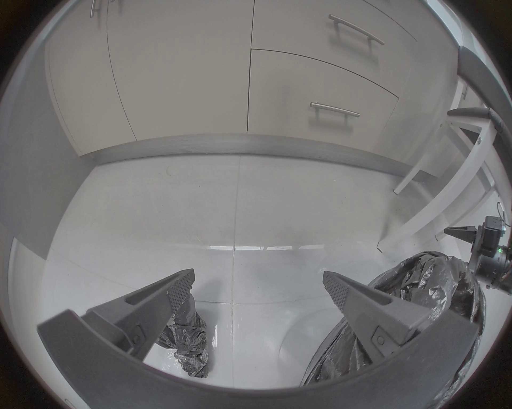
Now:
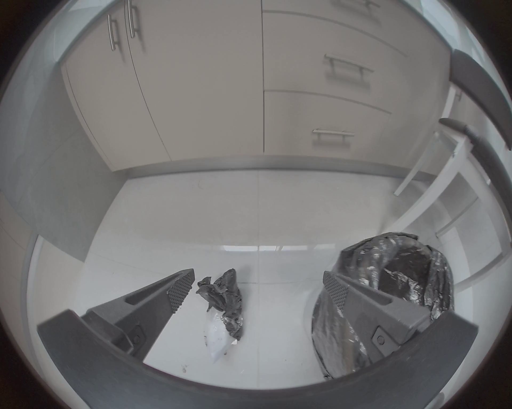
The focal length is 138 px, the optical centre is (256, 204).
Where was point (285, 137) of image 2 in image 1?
[274, 111]
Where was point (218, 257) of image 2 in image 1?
[179, 264]
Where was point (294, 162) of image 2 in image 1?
[284, 148]
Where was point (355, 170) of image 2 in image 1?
[353, 162]
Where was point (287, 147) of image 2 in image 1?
[277, 124]
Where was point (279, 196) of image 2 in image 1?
[265, 186]
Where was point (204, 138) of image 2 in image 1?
[174, 110]
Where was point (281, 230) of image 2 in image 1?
[265, 229]
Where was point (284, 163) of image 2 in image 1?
[272, 148]
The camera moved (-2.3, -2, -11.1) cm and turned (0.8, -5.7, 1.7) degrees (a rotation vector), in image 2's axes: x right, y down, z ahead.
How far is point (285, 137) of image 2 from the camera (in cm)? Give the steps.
Same point in image 1: (274, 111)
Lens distortion: too large to triangulate
Depth by eye ≈ 43.2 cm
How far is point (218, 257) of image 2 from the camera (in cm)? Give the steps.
Same point in image 1: (179, 264)
Lens distortion: too large to triangulate
Depth by eye ≈ 37.9 cm
